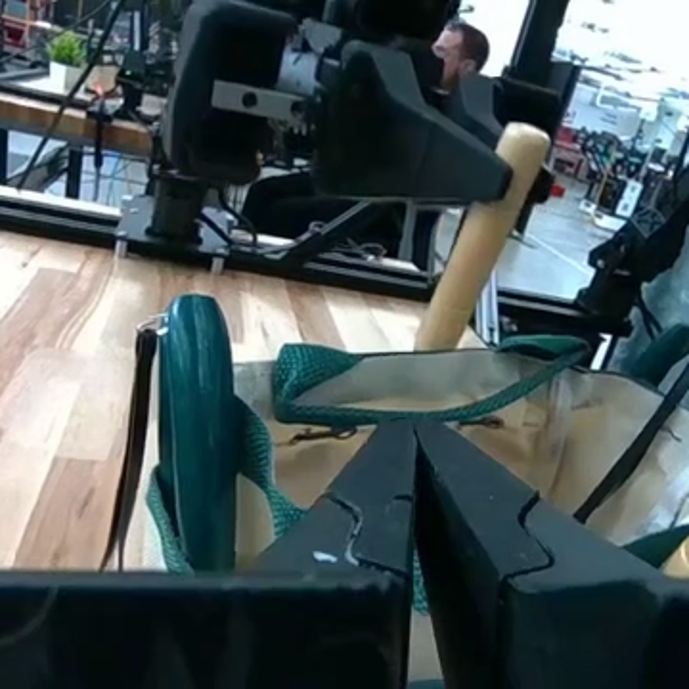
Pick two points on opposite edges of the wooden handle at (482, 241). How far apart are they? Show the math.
Actual span ≈ 1.7 cm
Edges: (460, 231), (502, 250)
Apparent span = √((502 − 460)² + (250 − 231)²) = 46 px
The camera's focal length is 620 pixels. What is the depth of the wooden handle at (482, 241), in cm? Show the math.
Distance = focal length × actual span / apparent span = 620 × 1.7 / 46 = 22.9 cm
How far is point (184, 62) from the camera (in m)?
0.242
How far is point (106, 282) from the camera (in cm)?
65.2
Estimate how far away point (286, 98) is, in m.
0.250
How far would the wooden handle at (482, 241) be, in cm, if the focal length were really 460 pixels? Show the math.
Distance = focal length × actual span / apparent span = 460 × 1.7 / 46 = 17.0 cm
